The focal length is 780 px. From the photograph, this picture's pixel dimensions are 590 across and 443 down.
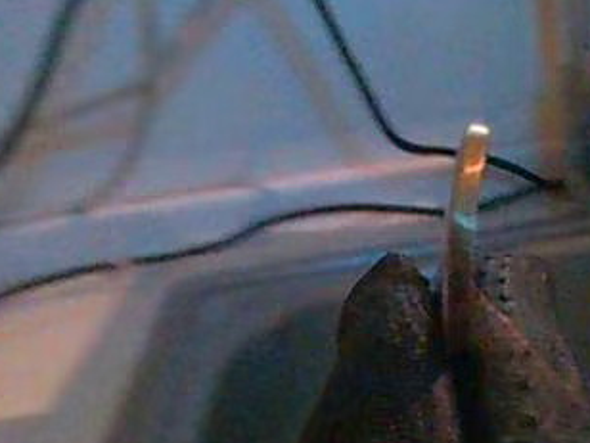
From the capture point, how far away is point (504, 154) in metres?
0.483

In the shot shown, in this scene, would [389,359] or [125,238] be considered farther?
[125,238]

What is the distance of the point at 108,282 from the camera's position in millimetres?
462

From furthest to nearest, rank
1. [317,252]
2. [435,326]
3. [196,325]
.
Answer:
1. [317,252]
2. [196,325]
3. [435,326]

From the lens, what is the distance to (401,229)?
0.468 m

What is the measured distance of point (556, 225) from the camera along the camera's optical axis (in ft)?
1.439

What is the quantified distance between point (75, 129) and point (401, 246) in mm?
203

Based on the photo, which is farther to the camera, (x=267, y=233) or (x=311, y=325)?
(x=267, y=233)

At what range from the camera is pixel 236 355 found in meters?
0.356

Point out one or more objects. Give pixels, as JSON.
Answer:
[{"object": "thin pale stick", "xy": [468, 185]}]

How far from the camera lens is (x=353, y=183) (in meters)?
0.485

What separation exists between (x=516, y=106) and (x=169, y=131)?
0.702ft

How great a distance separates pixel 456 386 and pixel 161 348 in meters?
0.309

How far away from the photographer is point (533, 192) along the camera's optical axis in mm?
481

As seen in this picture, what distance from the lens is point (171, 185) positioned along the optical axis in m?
0.491

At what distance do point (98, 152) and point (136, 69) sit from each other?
0.056 meters

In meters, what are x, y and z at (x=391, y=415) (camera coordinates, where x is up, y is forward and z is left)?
(-0.017, 0.066, -0.008)

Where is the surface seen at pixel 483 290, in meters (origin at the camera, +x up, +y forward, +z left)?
(-0.008, 0.083, -0.020)
